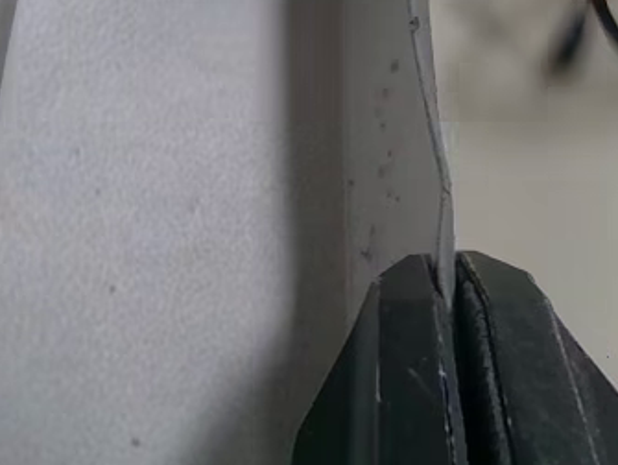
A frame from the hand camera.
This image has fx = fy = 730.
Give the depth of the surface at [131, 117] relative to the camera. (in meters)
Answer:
around 0.112 meters
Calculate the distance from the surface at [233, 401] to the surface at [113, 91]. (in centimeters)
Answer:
around 5.0 centimeters
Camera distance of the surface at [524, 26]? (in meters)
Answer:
around 0.136 meters
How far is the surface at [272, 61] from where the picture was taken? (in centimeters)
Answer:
around 12.2 centimeters
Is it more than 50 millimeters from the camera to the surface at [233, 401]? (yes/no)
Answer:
yes
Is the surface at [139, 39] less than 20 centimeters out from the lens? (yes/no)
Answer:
yes
